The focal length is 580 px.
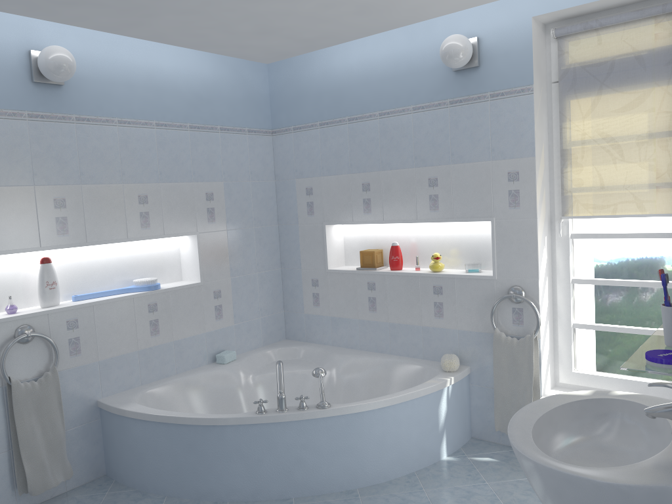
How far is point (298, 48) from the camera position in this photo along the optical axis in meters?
3.44

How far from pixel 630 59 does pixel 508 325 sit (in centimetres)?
154

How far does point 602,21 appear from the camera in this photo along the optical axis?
117 inches

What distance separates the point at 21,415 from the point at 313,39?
2.50 meters

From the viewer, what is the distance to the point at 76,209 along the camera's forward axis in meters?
3.21

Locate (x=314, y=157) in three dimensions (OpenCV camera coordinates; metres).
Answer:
(-0.15, -0.67, 4.12)

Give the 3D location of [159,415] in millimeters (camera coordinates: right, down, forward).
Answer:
(-912, 844, 3014)

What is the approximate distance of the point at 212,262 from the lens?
155 inches

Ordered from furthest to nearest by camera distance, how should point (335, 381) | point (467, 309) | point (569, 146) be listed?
point (335, 381), point (467, 309), point (569, 146)

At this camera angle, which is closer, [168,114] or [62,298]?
[62,298]

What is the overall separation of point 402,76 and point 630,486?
2.84 meters

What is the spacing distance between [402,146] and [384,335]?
4.10 ft

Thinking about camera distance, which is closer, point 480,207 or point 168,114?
point 480,207

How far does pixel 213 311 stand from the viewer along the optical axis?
395 centimetres

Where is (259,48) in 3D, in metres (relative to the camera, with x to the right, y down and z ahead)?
(-0.44, -1.18, 3.37)

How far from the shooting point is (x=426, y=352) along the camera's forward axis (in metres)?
3.71

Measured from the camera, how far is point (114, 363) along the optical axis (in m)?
3.39

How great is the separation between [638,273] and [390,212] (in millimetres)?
1472

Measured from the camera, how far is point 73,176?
10.5 ft

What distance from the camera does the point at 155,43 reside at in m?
3.58

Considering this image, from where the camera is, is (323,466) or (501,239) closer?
(323,466)

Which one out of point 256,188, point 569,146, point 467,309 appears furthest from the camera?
point 256,188

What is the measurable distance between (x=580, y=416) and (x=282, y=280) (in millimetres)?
2910
